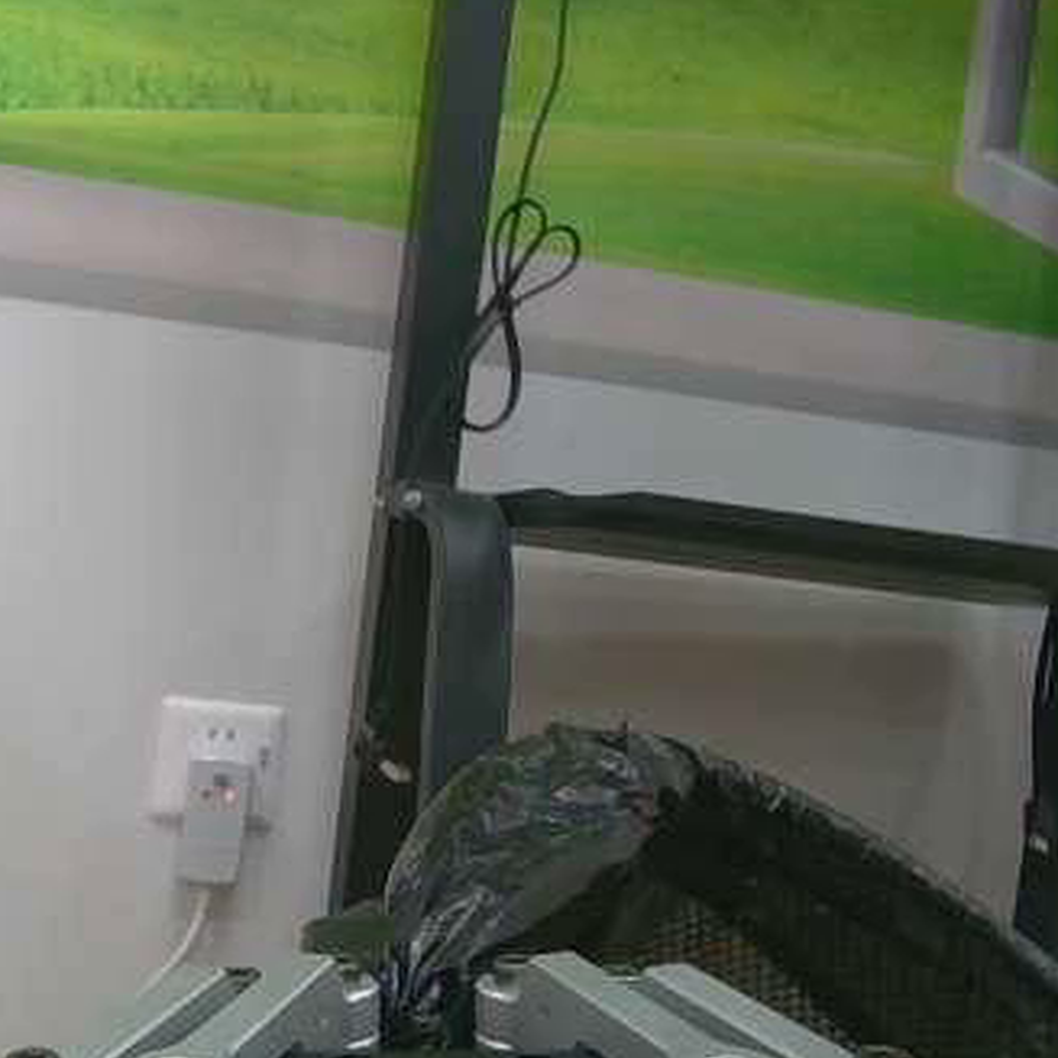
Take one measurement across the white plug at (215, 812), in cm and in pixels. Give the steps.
Physical span ~ 8.4 cm
Edge pixels: (206, 885), (222, 763)
Apparent span = sqrt((222 - 206)**2 + (885 - 763)**2) = 123 px
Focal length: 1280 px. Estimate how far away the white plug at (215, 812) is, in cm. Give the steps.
Distance from the camera = focal length * physical span / apparent span = 1280 * 8.4 / 123 = 87.4 cm
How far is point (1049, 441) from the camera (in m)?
1.009
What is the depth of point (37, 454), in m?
0.860
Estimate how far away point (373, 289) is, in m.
0.894
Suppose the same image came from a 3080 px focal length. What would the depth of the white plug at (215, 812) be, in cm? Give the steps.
Distance from the camera = focal length * physical span / apparent span = 3080 * 8.4 / 123 = 210.3 cm
